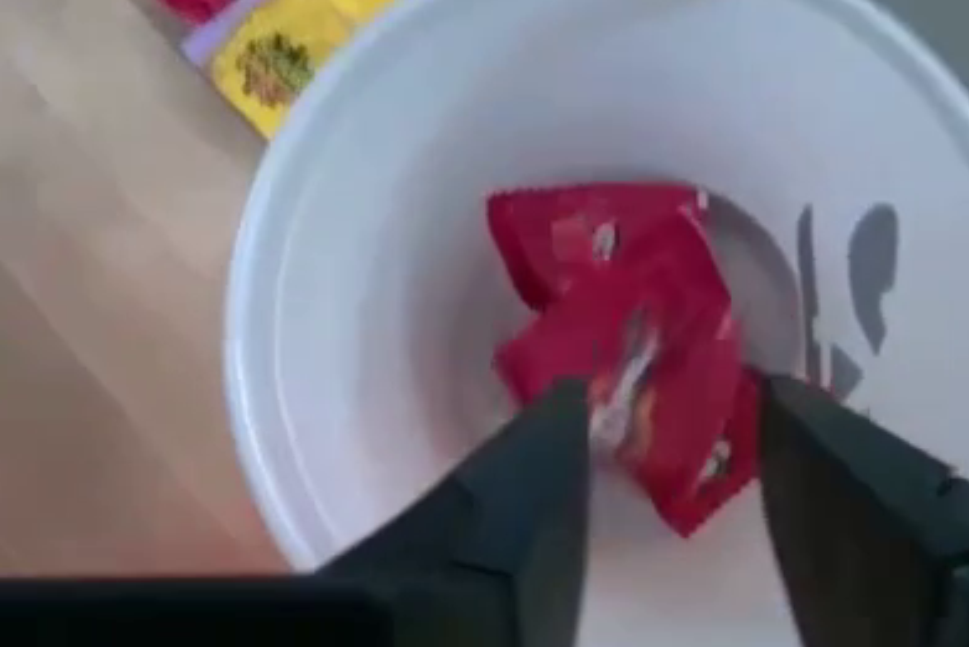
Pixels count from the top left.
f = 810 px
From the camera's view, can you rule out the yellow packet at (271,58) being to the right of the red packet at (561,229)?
yes
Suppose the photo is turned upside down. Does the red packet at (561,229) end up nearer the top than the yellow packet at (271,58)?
yes
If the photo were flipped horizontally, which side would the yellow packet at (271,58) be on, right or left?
right
